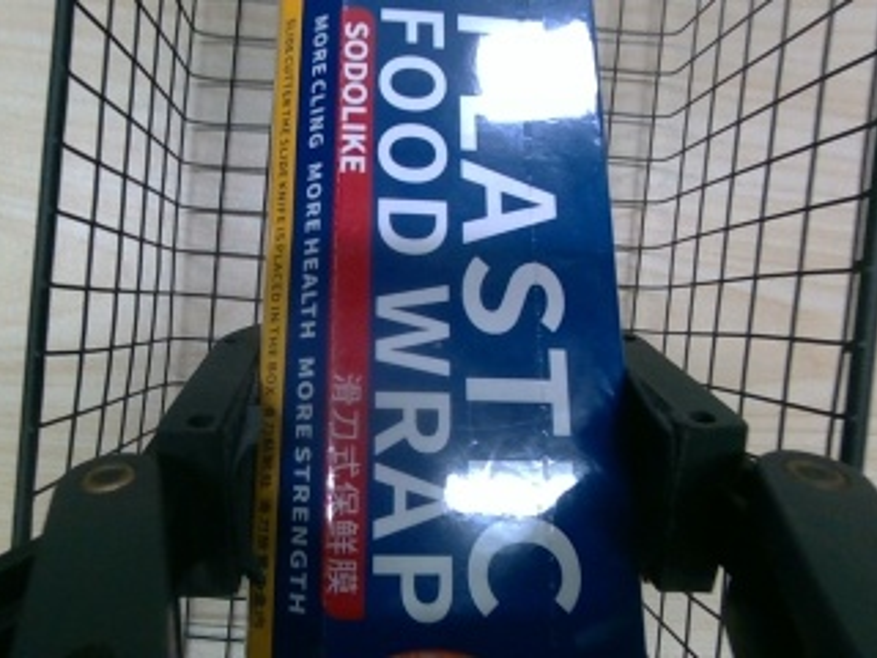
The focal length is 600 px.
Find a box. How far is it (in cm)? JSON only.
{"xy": [442, 522], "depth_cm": 7.5}
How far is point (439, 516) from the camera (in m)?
0.076
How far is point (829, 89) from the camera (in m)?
0.183
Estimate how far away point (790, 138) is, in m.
0.183
